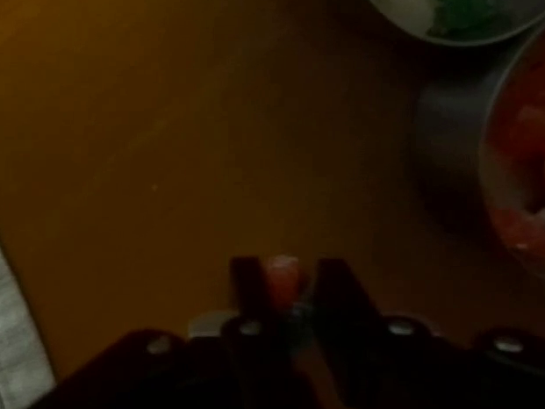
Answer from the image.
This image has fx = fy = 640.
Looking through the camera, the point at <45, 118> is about 15.5 cm away.
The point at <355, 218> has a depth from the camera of 18.7 cm.
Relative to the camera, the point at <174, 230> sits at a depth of 17.1 cm.
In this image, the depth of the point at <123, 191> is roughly 16.5 cm.
